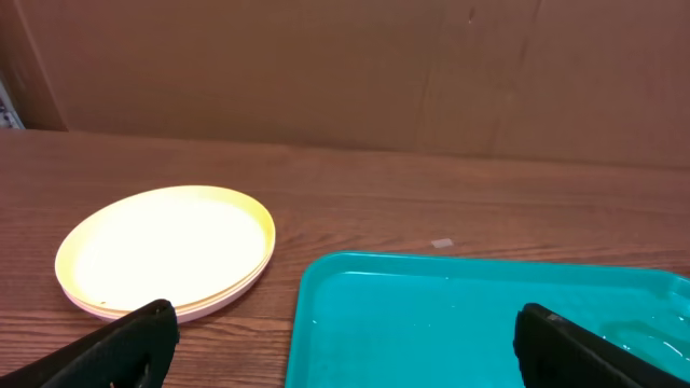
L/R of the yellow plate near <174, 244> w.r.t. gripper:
Left.
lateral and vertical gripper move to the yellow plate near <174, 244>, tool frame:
Left by 17.1 centimetres and down by 12.4 centimetres.
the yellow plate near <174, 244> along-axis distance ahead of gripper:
21.8 centimetres.
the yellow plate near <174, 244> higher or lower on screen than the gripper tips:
Higher.
